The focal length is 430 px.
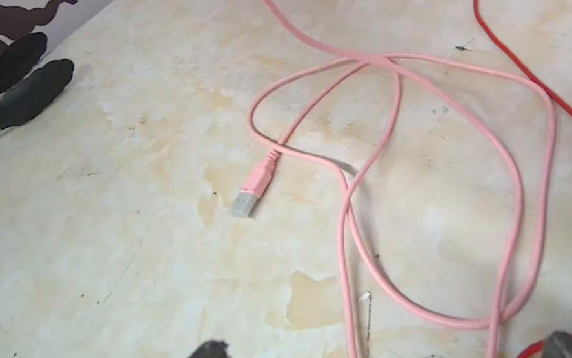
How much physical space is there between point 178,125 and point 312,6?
0.163 meters

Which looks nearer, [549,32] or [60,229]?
[549,32]

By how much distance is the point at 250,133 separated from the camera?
1.172 ft

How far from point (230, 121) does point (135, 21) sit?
0.929 ft

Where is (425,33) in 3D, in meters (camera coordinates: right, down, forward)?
(0.111, -0.109, 0.322)

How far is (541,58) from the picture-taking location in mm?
256

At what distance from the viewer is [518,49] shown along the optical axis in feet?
0.882

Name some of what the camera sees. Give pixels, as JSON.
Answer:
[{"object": "pink cable", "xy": [371, 60]}]

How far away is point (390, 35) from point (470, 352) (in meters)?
0.234

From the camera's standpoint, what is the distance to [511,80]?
259mm

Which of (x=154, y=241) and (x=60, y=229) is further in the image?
(x=60, y=229)

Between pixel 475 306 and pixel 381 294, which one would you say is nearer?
pixel 475 306

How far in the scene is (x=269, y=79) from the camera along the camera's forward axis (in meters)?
0.385

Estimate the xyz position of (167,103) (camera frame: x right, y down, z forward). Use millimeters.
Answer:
(-106, -70, 437)

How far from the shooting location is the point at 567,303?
0.184m

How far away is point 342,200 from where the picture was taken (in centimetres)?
27.9

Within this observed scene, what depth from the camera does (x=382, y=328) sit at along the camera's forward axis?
22.5 centimetres

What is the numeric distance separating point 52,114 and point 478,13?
452 mm
